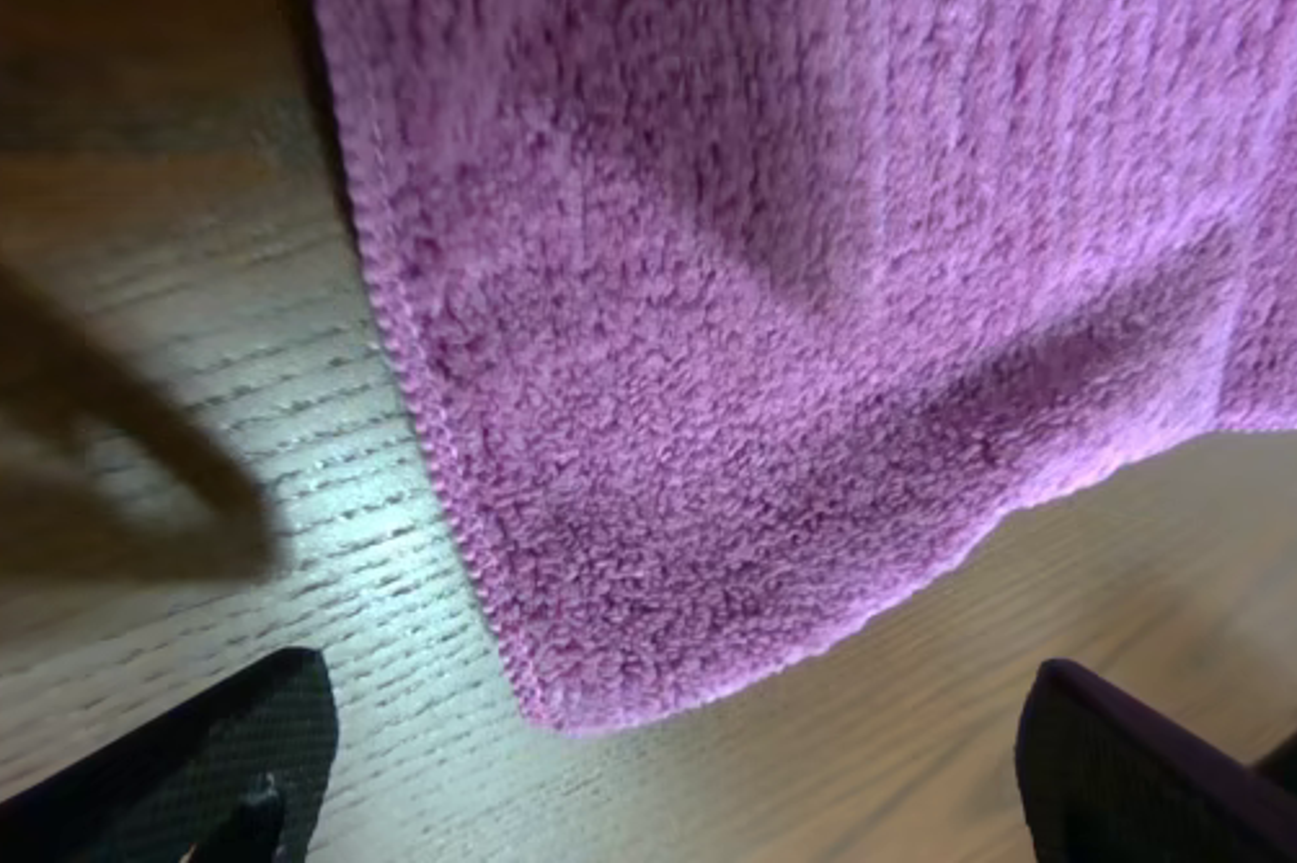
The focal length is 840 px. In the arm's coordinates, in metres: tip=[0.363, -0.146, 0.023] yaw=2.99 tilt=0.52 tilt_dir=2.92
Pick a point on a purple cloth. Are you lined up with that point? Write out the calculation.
Purple cloth: at (884, 220)
Going straight down, the gripper lands at: (571, 568)
Offset right in the image ≈ 0.049 m
Offset up in the image ≈ 0.042 m
Image right, in the arm's axes = (cos(yaw), sin(yaw)) = (cos(2.99), sin(2.99)) = (-0.989, 0.151)
Image up, in the arm's axes = (-sin(yaw), cos(yaw)) = (-0.151, -0.989)
Move = offset right × image right + offset up × image up = 0.049 × (-0.989, 0.151) + 0.042 × (-0.151, -0.989) = (-0.055, -0.034) m
Goal = tip + move = (0.363, -0.146) + (-0.055, -0.034) = (0.308, -0.180) m
Length of the move = √((-0.055)² + (-0.034)²) = 0.065 m
Lined up (within 0.02 m)? 0.065 ≥ 0.02, so no
